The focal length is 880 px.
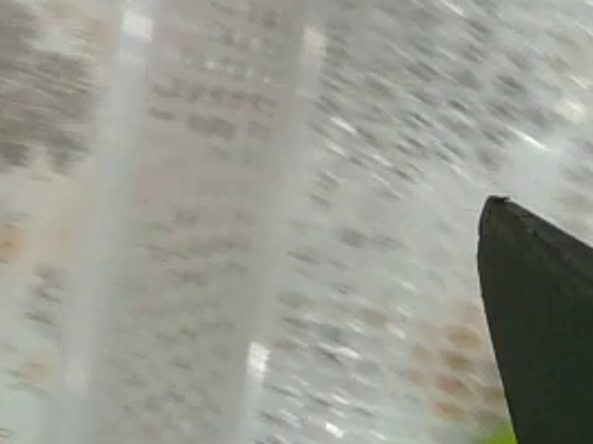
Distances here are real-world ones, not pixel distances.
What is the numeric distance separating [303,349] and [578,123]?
13.6cm

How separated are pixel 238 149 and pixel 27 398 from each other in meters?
0.162

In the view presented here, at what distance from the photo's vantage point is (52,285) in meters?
0.376

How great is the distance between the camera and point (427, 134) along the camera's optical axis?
0.339 meters

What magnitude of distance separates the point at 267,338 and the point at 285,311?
0.012 metres

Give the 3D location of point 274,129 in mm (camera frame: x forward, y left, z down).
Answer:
(318, 8, -34)

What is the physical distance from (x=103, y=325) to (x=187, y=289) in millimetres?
39

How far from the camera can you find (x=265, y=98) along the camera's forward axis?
1.008 feet

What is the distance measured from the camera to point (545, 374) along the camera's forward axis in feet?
0.399

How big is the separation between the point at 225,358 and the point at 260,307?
0.026m

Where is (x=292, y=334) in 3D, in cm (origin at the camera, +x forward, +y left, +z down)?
(35.2, 0.2, 4.3)

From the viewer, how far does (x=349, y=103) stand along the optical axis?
1.125ft

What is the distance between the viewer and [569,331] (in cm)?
11.3

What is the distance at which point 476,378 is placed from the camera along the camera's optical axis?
342 mm

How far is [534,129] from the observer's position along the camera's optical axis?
0.333 m

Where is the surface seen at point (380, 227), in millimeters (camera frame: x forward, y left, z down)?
(345, -32, 1)

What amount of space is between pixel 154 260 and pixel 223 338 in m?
0.065

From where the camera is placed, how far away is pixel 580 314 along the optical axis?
0.358 ft
